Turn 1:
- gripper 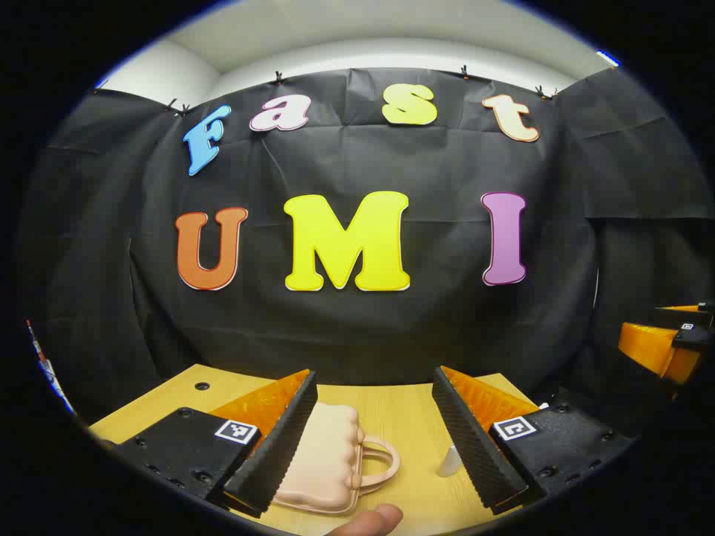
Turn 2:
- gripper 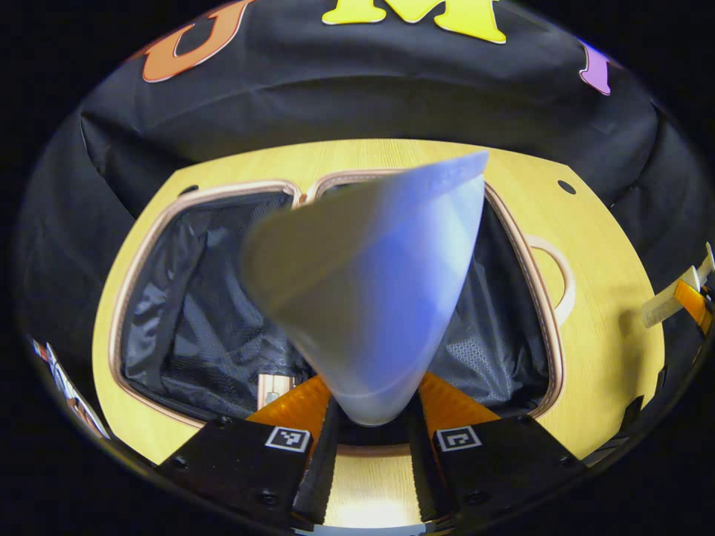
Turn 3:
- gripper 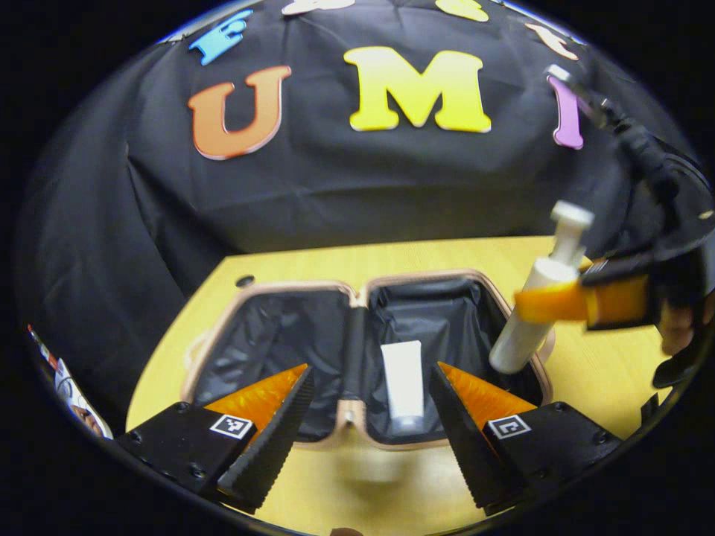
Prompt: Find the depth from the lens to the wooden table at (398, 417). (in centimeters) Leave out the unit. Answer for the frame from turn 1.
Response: 45.6

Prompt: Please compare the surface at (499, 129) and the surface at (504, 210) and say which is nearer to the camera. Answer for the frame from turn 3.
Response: surface at (499, 129)

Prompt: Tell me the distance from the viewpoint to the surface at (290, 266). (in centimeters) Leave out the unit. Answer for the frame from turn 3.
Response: 57.8

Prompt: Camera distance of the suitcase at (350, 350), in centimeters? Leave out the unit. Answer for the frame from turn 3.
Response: 27.5

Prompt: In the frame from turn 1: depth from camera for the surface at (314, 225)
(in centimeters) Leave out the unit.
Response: 61.5

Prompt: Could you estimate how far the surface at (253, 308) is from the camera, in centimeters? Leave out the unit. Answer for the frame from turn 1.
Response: 62.9

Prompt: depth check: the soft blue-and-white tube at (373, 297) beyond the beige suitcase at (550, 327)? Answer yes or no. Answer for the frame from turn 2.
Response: no

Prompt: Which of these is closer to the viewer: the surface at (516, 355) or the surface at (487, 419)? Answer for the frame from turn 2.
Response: surface at (487, 419)

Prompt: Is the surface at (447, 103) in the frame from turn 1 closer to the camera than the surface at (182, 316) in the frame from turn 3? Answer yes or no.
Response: no

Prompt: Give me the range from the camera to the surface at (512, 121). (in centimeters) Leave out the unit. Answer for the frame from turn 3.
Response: 38.4

